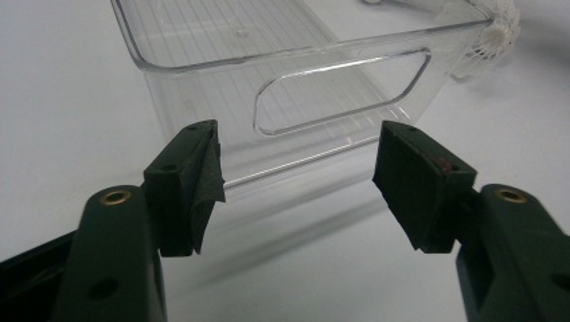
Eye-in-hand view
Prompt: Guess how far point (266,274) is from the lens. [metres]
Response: Approx. 0.134 metres.

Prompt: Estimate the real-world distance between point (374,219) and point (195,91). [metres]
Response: Approx. 0.114 metres.

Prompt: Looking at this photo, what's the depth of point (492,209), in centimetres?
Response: Approx. 6.8 centimetres.

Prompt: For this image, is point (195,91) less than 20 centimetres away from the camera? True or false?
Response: True.

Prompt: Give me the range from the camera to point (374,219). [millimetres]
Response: Approx. 159 millimetres.

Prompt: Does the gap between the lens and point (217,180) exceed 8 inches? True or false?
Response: False.

